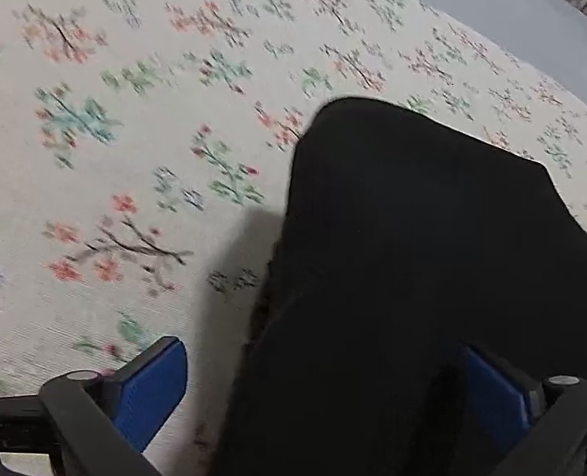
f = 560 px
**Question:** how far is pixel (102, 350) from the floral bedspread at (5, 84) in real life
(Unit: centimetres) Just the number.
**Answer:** 13.7

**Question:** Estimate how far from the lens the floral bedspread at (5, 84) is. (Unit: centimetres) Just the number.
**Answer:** 22.9

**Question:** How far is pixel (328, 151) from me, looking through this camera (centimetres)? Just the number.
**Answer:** 17.3

